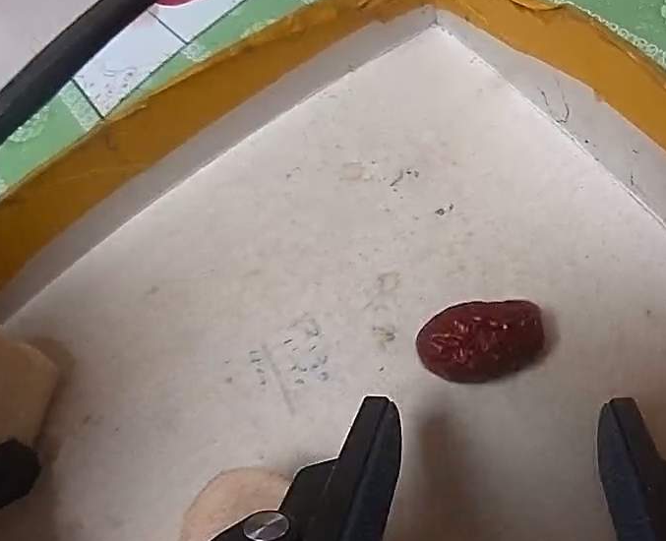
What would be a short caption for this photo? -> Gripper reaching toward a dried red fruit
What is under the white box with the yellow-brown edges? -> A green and white patterned surface
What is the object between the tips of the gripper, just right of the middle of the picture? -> It is a wrinkled, dark red dried fruit that looks like a date.
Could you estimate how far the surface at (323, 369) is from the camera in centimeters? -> 15.6 centimeters
